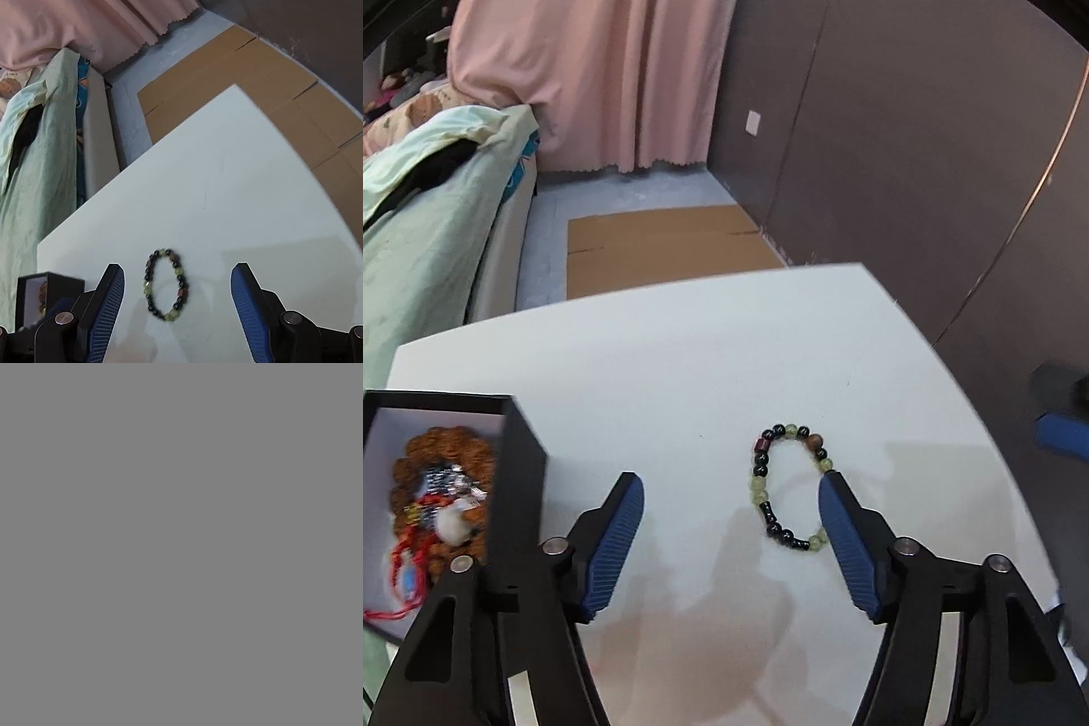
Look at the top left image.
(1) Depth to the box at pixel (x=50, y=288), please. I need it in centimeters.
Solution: 25.2 cm.
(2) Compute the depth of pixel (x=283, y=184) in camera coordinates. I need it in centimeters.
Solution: About 20.7 cm.
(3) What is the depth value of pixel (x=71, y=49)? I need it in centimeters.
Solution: Roughly 131.5 cm from the viewpoint.
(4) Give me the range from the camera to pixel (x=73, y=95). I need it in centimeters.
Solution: 96.2 cm, roughly.
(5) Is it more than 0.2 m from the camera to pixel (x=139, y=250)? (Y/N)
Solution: Y
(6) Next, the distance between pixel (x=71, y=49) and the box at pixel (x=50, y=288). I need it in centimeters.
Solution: Around 153.6 cm, point to point.
